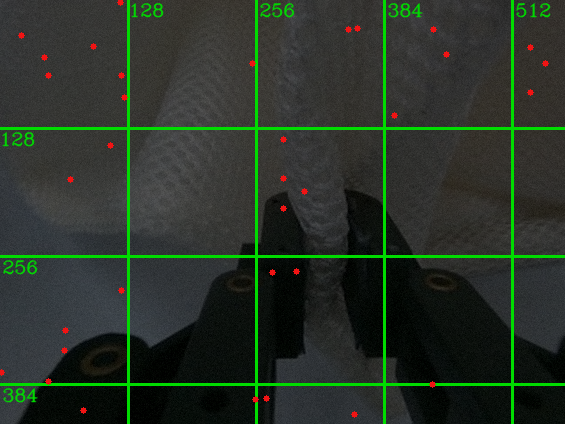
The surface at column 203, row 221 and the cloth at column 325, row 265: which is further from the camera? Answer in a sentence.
Comparing the cloth at column 325, row 265 and the surface at column 203, row 221, the more distant object is the surface at column 203, row 221.
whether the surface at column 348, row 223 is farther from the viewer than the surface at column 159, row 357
Yes
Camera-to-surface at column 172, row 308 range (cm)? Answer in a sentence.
Seen from the camera, the surface at column 172, row 308 lies at a depth of 18.8 cm.
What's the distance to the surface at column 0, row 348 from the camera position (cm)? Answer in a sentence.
The distance from the camera to the surface at column 0, row 348 comes out to 20.4 cm.
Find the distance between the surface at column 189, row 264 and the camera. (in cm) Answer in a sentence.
Relative to the camera, the surface at column 189, row 264 sits at a depth of 20.0 cm.
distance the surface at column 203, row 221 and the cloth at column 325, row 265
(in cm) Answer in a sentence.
From the surface at column 203, row 221 to the cloth at column 325, row 265 it is 5.3 cm.
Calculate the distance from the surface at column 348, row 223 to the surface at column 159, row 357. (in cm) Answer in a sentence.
The 3D distance between the surface at column 348, row 223 and the surface at column 159, row 357 comes to 5.2 cm.
